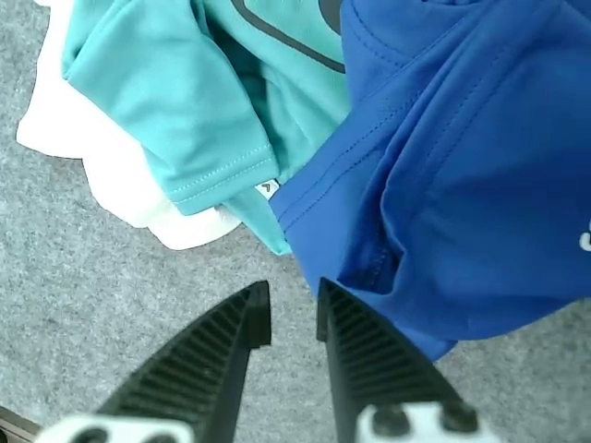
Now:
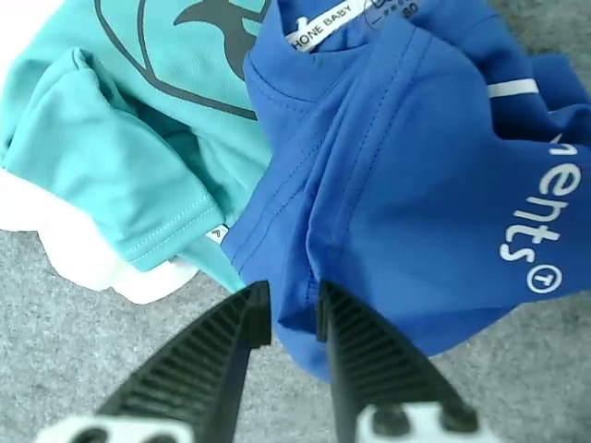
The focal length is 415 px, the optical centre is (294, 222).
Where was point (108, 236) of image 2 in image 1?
[157, 173]
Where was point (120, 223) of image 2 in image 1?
[175, 159]
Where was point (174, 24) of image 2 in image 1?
out of view
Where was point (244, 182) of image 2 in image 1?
[310, 136]
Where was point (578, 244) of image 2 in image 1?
out of view
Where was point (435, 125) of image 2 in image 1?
[547, 95]
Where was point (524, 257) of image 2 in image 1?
out of view
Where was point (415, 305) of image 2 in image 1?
[480, 283]
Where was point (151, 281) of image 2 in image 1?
[192, 226]
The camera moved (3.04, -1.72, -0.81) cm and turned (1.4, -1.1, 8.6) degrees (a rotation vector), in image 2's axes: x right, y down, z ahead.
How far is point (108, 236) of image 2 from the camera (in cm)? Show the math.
In image 1: (157, 173)
Lens distortion: small
With the camera's turn undone = (157, 173) rotated by (-1.4, 1.1, -8.6) degrees = (161, 204)
Shift in x = 161 − 108 = 53 px
Pixels from centre = 161 − 294 = -133 px
Depth = (focal length × move right − pixels from centre × move ahead) / shift = (415 × 3.04 − (-133) × (-0.81)) / 53 = (1261.6 − 107.73) / 53 = 1153.87 / 53 = 21.8 cm
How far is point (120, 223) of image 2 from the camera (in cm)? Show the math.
In image 1: (175, 159)
Lens distortion: small
With the camera's turn undone = (175, 159) rotated by (-1.4, 1.1, -8.6) degrees = (177, 187)
Shift in x = 177 − 120 = 57 px
Pixels from centre = 177 − 294 = -117 px
Depth = (focal length × move right − pixels from centre × move ahead) / shift = (415 × 3.04 − (-117) × (-0.81)) / 57 = (1261.6 − 94.77) / 57 = 1166.83 / 57 = 20.5 cm
